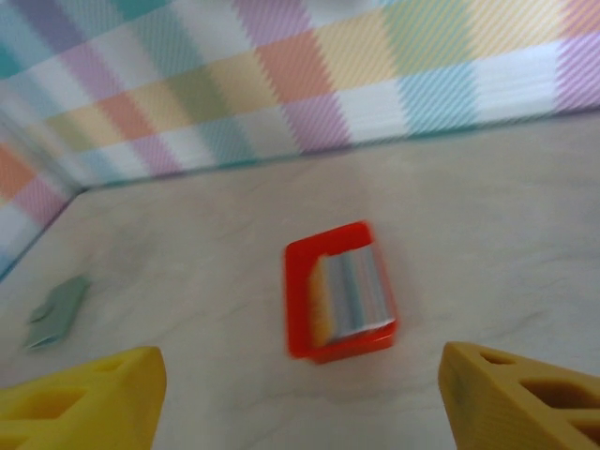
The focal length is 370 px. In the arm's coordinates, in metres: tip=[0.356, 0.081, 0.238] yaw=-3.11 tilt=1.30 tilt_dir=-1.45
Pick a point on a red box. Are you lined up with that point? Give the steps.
Red box: pixel (298, 305)
Where the gripper would land if lowered vertically: below the picture
Error right in the picture ≈ -0.068 m
Error up in the picture ≈ 0.167 m
Picture right, in the arm's axes = (cos(yaw), sin(yaw)) = (cos(-3.11), sin(-3.11)) = (-1.000, -0.032)
Picture up, in the arm's axes = (-sin(yaw), cos(yaw)) = (0.032, -1.000)
Move = error right × picture right + error up × picture up = -0.068 × (-1.000, -0.032) + 0.167 × (0.032, -1.000) = (0.073, -0.165) m
Goal = tip + move = (0.356, 0.081) + (0.073, -0.165) = (0.429, -0.084) m
Length of the move = √(0.073² + (-0.165)²) = 0.180 m
Lined up (within 0.02 m)? 0.180 ≥ 0.02, so no
